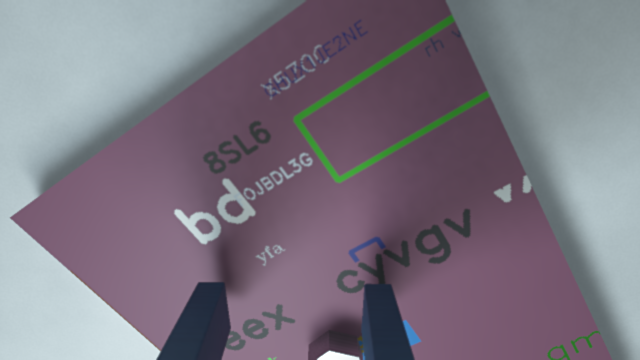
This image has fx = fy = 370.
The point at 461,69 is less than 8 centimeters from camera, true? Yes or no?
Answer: no
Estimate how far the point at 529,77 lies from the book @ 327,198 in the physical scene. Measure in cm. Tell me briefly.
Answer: Straight-line distance, the book @ 327,198 to the point at 529,77: 7.4 centimeters.
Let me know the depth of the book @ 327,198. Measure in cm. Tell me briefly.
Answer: From the lens, the book @ 327,198 is about 11.9 centimeters away.
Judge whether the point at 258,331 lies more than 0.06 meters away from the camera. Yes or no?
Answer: yes
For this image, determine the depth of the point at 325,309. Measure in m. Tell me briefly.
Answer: Looking through the camera, the point at 325,309 is about 0.138 meters away.
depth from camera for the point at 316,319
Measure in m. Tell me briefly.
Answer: The camera is separated from the point at 316,319 by 0.140 meters.
